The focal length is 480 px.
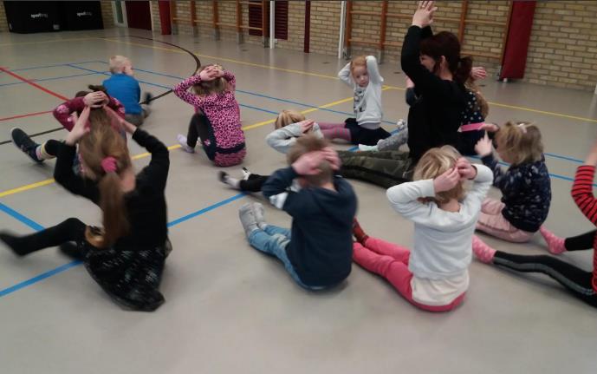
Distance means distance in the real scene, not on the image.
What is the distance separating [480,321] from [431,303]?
23 cm

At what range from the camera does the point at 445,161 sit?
1.94 meters

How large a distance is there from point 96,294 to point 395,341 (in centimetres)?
134

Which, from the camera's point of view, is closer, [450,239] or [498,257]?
[450,239]

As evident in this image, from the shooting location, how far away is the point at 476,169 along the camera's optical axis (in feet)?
6.53

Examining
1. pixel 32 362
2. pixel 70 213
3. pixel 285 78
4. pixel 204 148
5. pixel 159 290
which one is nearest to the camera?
pixel 32 362

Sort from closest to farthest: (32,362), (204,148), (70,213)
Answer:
(32,362) < (70,213) < (204,148)

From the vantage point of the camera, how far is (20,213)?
9.46ft

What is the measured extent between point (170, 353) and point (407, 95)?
2.58 meters

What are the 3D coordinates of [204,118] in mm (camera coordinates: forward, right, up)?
(3721, -725, 531)

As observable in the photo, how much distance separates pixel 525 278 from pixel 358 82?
2174 millimetres

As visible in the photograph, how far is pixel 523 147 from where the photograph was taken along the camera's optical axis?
8.22ft

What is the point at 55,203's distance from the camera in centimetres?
303

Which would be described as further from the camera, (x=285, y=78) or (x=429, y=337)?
(x=285, y=78)

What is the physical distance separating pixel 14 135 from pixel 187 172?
1.42 m

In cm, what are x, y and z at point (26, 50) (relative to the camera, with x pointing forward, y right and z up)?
(870, -493, 247)

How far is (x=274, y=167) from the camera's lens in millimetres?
3693

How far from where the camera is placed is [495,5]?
7.05 meters

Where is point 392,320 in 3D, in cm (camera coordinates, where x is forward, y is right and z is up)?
(205, 40, -57)

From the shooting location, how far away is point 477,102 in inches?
138

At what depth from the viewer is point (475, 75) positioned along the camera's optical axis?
3502 millimetres

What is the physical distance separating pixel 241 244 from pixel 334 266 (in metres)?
0.71

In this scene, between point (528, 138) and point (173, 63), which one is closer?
point (528, 138)
